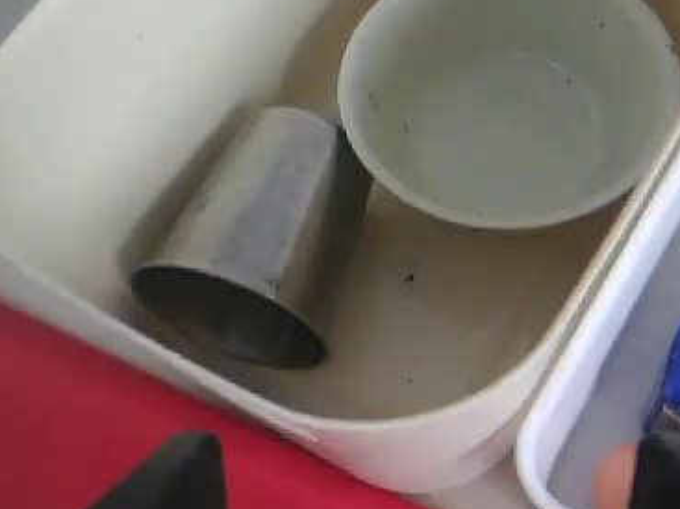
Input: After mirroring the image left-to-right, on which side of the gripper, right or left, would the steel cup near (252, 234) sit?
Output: right
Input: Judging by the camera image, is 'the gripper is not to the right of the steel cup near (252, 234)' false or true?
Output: false
